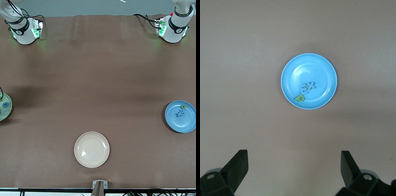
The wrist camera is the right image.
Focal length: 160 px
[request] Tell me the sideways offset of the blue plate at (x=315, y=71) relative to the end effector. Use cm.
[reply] Right by 5.2 centimeters.
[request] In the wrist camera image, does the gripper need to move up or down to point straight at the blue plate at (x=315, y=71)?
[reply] Up.
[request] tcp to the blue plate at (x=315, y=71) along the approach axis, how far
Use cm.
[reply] About 42.5 centimeters.
